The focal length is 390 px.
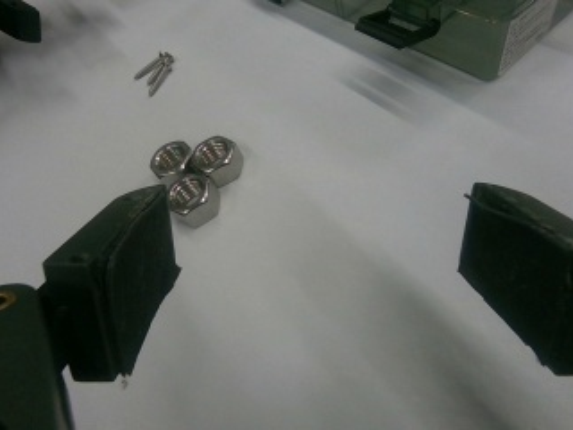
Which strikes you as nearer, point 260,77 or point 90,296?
point 90,296

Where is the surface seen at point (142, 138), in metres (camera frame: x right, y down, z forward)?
(-0.079, -0.042, 0.214)

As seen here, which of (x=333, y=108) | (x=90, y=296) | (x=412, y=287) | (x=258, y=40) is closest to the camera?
(x=90, y=296)

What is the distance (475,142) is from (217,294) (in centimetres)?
11.9

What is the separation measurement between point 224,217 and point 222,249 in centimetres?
1.6

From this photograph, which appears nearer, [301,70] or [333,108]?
[333,108]

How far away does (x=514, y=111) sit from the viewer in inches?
6.28

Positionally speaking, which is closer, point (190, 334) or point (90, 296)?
point (90, 296)

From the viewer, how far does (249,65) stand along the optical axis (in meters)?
0.223

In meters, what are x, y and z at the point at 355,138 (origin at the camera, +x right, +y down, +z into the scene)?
(0.031, -0.034, 0.172)

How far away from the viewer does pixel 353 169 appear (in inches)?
6.42

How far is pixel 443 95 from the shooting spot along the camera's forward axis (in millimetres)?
173

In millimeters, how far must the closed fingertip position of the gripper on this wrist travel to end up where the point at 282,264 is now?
40

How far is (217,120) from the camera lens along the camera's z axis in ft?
0.670

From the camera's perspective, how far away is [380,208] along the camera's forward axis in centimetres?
15.0

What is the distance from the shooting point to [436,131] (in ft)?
0.536

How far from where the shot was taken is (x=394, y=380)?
11.6 centimetres

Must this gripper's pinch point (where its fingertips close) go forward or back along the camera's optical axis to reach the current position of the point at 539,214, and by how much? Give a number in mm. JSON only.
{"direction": "back", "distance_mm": 35}

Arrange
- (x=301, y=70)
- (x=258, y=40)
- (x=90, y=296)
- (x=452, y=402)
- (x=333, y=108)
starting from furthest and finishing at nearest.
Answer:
(x=258, y=40)
(x=301, y=70)
(x=333, y=108)
(x=452, y=402)
(x=90, y=296)

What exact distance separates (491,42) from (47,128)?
25.4 cm

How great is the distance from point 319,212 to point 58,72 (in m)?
0.246

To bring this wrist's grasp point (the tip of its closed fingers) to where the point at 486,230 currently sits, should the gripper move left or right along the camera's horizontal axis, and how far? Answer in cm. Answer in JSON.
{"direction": "right", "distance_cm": 3.5}

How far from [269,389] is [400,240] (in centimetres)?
6.8

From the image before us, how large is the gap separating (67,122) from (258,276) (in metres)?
0.181

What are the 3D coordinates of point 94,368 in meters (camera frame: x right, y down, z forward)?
(-0.034, 0.027, 0.069)

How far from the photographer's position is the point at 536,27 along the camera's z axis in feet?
0.543

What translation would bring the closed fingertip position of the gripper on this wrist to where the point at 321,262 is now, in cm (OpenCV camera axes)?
(0.3, 1.1, 3.2)
